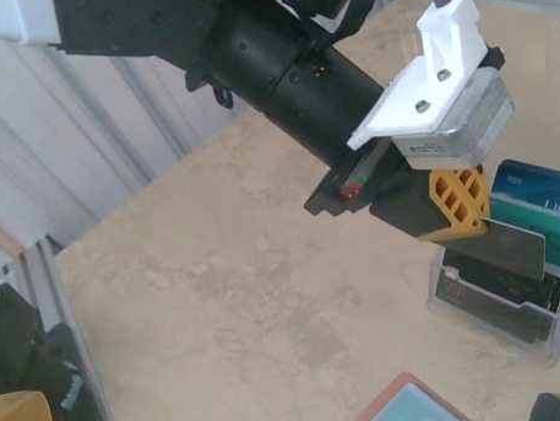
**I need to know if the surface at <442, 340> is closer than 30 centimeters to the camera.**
No.

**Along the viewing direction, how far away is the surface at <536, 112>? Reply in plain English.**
The surface at <536, 112> appears at a camera distance of 52 centimeters.

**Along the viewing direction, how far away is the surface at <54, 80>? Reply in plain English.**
From the viewpoint of this photo, the surface at <54, 80> is 67 centimeters away.

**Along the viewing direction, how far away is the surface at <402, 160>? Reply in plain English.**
From where the picture was taken, the surface at <402, 160> is about 26 centimeters away.

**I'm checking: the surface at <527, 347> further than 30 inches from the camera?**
No.

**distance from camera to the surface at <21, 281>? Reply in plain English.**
The distance from the camera to the surface at <21, 281> is 69 centimeters.

